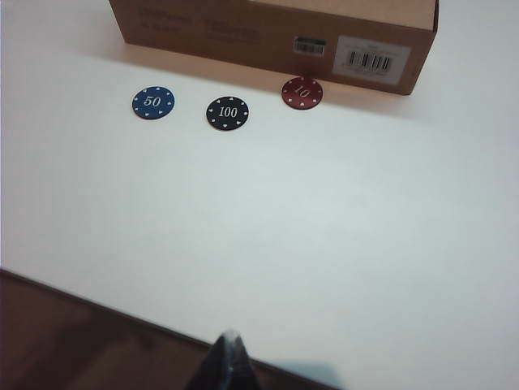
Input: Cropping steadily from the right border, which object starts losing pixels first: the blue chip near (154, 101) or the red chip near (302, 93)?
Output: the red chip
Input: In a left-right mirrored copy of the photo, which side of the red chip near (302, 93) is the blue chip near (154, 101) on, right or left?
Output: right
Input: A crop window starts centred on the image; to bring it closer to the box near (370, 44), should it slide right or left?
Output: right
